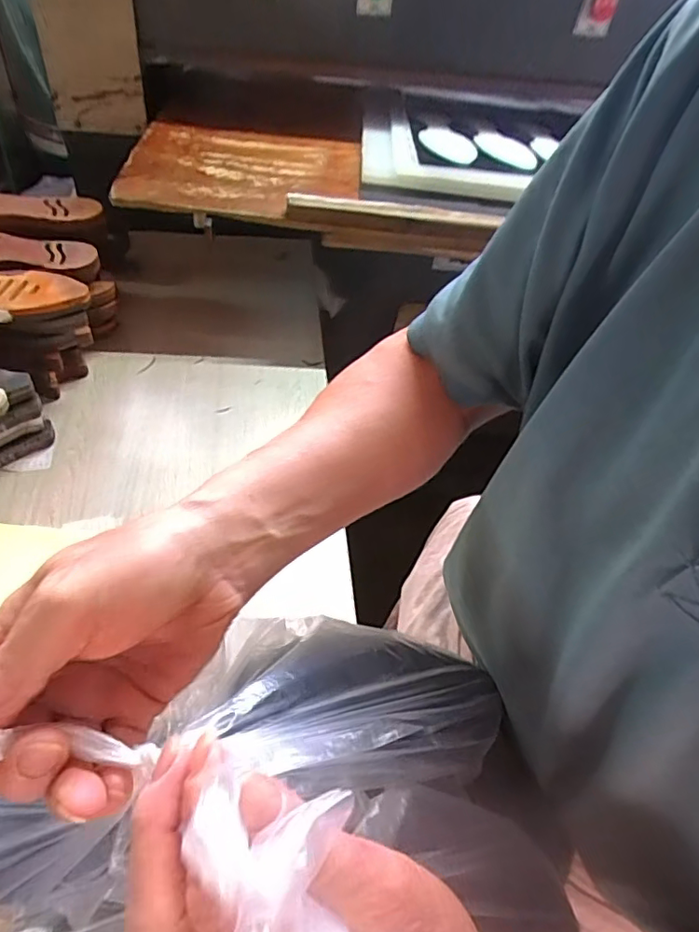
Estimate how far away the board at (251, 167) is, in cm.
95.7
